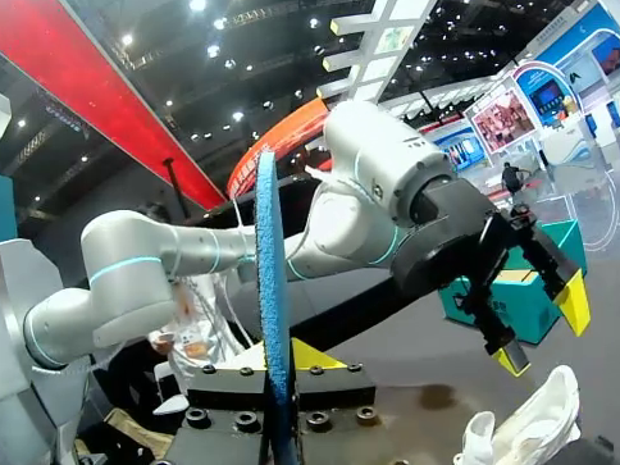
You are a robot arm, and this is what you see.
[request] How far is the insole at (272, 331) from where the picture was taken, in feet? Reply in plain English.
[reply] Somewhere near 0.3 ft.
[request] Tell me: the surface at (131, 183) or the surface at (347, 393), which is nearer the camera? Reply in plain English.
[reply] Should be the surface at (347, 393).
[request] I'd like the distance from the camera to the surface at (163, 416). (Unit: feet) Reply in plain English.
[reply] 5.5 ft, roughly.
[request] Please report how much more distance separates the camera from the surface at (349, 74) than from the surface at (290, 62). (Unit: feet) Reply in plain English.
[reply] Depth difference is 2.9 ft.
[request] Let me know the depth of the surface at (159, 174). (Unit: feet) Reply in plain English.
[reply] I'd say 19.8 ft.
